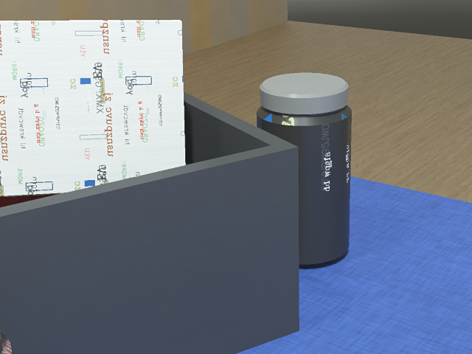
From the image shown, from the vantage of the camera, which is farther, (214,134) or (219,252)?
(214,134)

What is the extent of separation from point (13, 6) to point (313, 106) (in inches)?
132.14

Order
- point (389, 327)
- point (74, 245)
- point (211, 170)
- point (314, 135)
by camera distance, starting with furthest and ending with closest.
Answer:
point (314, 135) > point (389, 327) > point (211, 170) > point (74, 245)

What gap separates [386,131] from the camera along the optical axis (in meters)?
3.279

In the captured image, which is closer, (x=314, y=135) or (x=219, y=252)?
(x=219, y=252)

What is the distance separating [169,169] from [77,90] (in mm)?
78

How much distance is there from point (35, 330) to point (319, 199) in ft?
0.728

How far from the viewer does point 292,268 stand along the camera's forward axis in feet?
1.578

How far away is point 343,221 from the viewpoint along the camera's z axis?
0.569m

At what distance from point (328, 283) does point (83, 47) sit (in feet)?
0.751

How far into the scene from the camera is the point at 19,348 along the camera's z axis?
1.330 ft

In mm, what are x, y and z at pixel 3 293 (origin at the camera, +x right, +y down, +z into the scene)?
(-112, 56, 392)

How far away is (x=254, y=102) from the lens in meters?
3.724

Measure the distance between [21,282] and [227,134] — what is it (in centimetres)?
16.6

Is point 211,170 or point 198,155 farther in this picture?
point 198,155

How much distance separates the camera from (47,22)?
0.452 m

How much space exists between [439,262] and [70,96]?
0.937 feet

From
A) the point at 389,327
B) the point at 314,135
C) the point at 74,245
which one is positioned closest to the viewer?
the point at 74,245

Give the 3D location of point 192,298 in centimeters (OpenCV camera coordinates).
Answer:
(-2.4, 6.7, 45.1)

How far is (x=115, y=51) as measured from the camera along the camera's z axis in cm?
46.3

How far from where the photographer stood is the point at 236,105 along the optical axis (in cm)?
370.0

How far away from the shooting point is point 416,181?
2779 mm

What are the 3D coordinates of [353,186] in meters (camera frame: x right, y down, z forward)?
(0.103, 0.009, 0.712)
